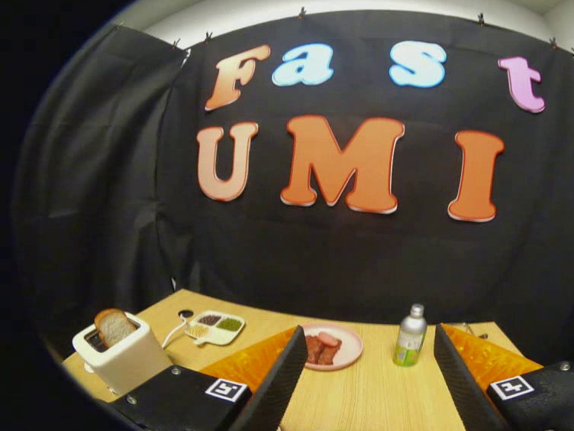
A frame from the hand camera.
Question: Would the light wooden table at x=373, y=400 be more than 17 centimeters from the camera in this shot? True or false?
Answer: true

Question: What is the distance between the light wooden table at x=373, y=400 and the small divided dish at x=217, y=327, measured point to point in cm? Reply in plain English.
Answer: The real-world distance between the light wooden table at x=373, y=400 and the small divided dish at x=217, y=327 is approximately 44.4 centimeters.

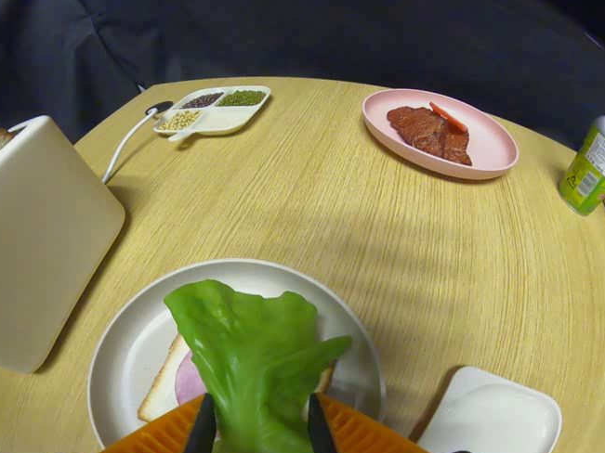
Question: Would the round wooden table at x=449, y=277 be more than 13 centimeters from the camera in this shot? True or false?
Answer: true

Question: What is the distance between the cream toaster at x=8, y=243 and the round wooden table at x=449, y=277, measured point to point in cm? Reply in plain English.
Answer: The real-world distance between the cream toaster at x=8, y=243 and the round wooden table at x=449, y=277 is approximately 33.3 centimeters.

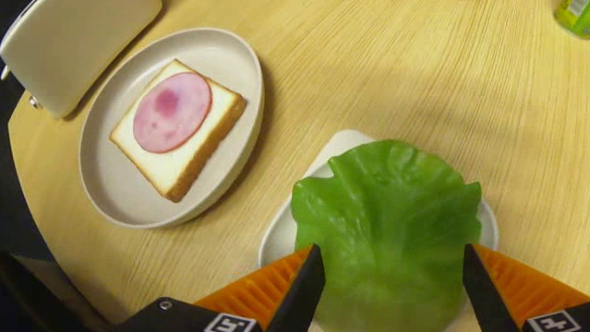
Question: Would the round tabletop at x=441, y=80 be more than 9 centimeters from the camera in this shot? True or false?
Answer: true

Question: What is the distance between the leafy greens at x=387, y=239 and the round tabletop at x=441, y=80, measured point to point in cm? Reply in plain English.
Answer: The real-world distance between the leafy greens at x=387, y=239 and the round tabletop at x=441, y=80 is approximately 16.5 centimeters.

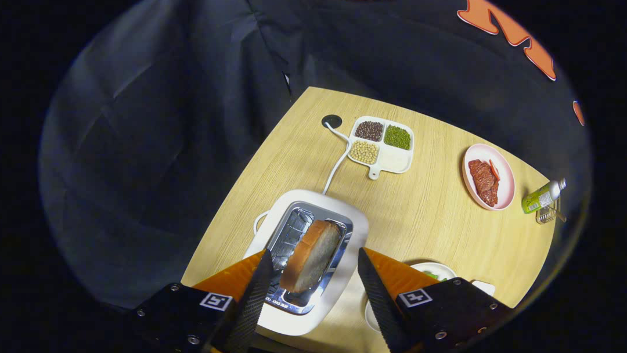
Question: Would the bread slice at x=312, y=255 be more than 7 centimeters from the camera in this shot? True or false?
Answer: true

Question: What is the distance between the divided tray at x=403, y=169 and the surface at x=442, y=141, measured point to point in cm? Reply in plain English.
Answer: The real-world distance between the divided tray at x=403, y=169 and the surface at x=442, y=141 is approximately 17.1 centimeters.

